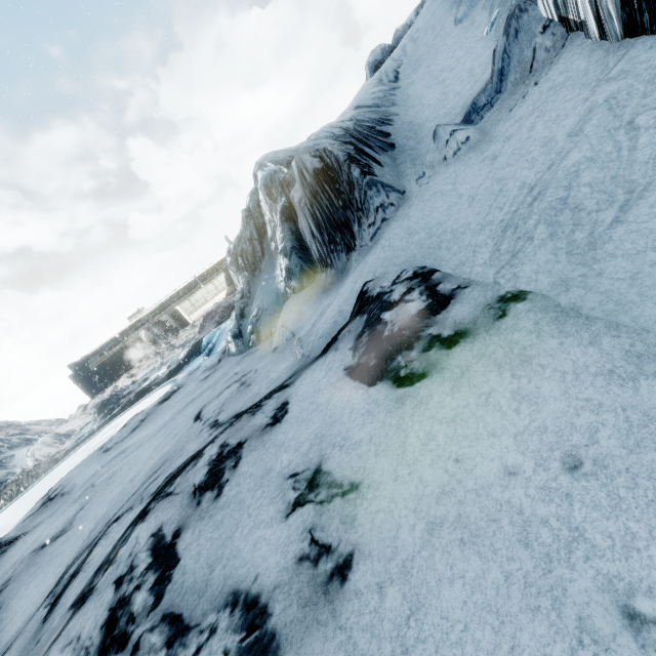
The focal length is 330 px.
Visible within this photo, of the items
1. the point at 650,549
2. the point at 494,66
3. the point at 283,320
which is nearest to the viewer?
the point at 650,549

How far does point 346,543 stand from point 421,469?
0.66 m

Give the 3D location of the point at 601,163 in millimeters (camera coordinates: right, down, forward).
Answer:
(2422, -1459, 2908)

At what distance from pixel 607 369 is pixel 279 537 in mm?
2357

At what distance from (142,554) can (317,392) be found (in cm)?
216

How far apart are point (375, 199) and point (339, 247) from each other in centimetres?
149

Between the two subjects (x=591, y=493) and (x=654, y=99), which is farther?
(x=654, y=99)

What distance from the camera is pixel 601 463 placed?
1.59 m

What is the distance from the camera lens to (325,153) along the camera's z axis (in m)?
6.82

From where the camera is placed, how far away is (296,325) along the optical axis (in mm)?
7961

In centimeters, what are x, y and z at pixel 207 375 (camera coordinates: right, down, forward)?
(-407, 161, 1108)

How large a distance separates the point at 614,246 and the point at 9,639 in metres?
8.08

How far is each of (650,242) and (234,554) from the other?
3641mm

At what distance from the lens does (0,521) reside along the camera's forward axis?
15.7m

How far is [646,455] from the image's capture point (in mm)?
1501

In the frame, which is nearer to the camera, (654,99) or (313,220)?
(654,99)

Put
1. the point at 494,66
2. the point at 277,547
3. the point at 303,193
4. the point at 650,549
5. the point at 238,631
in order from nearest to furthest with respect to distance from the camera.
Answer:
the point at 650,549 < the point at 238,631 < the point at 277,547 < the point at 494,66 < the point at 303,193

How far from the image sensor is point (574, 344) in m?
2.19

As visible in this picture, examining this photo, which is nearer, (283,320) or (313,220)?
(313,220)

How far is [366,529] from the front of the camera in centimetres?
204

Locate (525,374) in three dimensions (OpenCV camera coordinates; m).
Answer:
(1.36, 0.32, 2.27)

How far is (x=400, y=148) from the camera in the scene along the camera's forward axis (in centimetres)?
697

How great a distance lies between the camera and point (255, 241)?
37.3ft
